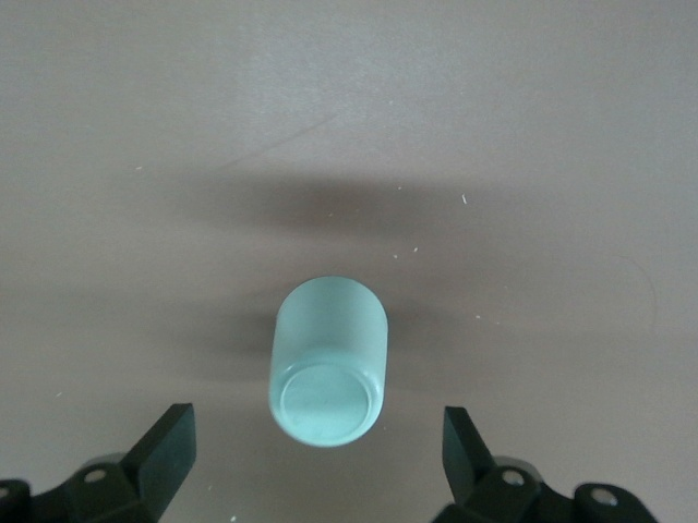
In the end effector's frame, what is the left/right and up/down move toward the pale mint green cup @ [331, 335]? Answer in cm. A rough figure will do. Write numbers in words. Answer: right zero centimetres / up two centimetres
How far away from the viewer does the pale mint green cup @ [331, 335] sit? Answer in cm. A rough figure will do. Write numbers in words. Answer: twenty-one centimetres
